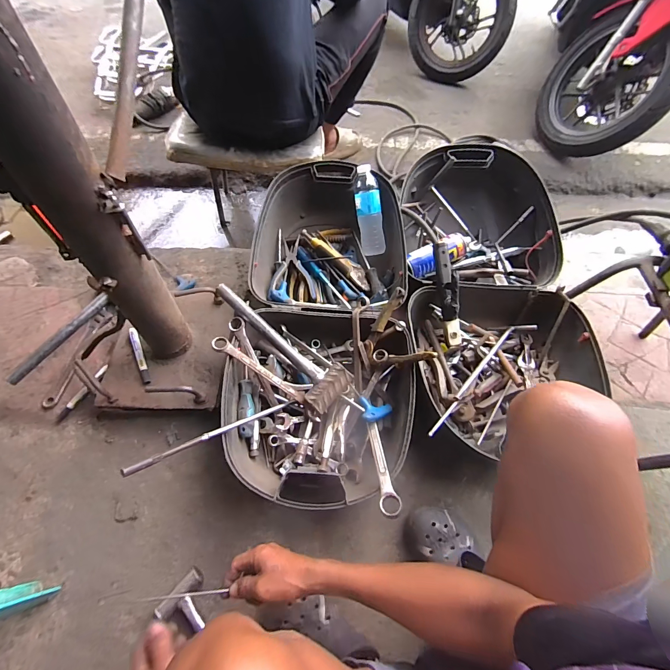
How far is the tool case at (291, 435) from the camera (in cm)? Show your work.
Edges: (316, 313), (316, 511)
Real span parallel to the image plane ≈ 39.6 cm
Span in the image = 511 - 313 = 198 px
Focal length ≈ 330 px
Distance from the camera = focal length · real span / span in the image = 330 · 39.6 / 198 = 66.0 cm
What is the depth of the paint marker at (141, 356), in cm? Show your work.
Edges: (131, 327), (147, 385)
Real span parallel to the image plane ≈ 12.9 cm
Span in the image = √((147 - 131)² + (385 - 327)²) = 60 px
Distance from the camera = focal length · real span / span in the image = 330 · 12.9 / 60 = 71.0 cm
